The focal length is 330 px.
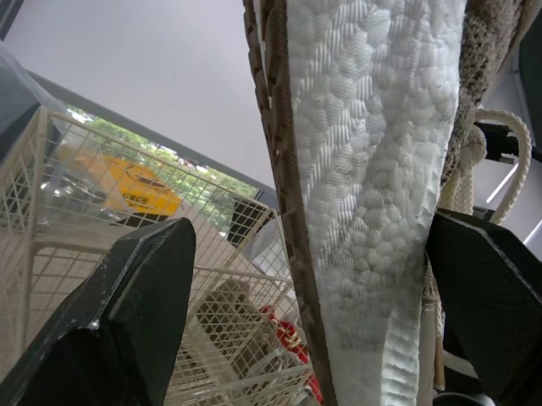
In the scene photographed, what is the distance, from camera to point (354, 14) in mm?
72

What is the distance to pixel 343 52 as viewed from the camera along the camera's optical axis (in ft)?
0.241

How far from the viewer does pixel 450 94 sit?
77 mm

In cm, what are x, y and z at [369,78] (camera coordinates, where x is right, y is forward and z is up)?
(2.2, 7.7, 2.9)

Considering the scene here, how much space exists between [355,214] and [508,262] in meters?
0.033

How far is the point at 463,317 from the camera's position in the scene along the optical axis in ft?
0.256

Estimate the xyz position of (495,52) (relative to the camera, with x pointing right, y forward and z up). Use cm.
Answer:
(6.0, 9.0, 4.1)

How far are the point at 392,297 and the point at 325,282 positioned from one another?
2.0 centimetres

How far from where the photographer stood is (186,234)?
0.100 meters

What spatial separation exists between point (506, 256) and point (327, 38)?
5.8 centimetres

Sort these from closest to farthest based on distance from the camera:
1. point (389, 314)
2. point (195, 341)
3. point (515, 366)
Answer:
1. point (515, 366)
2. point (389, 314)
3. point (195, 341)

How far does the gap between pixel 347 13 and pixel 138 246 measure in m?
0.068

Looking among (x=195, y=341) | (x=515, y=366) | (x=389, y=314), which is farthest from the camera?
(x=195, y=341)

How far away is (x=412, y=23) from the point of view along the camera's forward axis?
0.074 m

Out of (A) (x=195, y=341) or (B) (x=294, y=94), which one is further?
(A) (x=195, y=341)

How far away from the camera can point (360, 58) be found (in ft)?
0.246

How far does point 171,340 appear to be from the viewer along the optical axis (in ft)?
0.259

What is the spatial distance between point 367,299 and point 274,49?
0.220 ft

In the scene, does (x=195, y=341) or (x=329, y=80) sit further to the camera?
(x=195, y=341)

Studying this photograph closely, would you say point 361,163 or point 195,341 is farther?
point 195,341

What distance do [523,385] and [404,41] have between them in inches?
2.92

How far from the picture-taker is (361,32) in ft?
0.240

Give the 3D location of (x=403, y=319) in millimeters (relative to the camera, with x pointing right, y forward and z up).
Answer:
(36, 92, -32)
